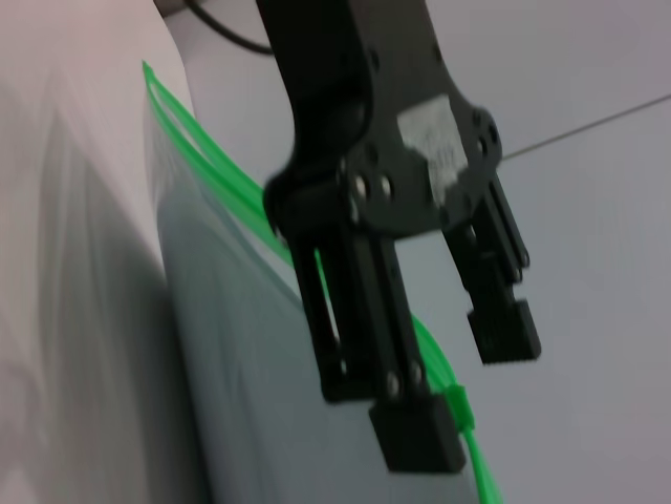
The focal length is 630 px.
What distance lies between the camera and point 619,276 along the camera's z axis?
46.1cm

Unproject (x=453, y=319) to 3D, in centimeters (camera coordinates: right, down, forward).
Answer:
(8.2, 4.9, 47.1)

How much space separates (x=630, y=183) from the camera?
49.3cm

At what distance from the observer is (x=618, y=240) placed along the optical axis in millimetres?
474

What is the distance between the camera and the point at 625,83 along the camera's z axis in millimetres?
544

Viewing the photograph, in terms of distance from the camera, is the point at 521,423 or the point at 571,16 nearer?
the point at 521,423

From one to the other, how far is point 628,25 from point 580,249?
0.230m

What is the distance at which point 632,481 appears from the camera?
1.304 feet

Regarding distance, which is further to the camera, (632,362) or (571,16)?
(571,16)

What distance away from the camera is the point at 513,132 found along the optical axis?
536mm

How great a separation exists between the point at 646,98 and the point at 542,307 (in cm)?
20.5

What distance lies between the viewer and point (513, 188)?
1.675ft

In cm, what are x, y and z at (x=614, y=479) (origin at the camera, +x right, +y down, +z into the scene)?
(17.0, 14.1, 40.0)

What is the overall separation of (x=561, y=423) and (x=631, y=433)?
0.140 ft

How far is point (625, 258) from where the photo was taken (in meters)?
0.465

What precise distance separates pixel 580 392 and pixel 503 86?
0.285 metres

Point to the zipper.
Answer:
(211, 158)
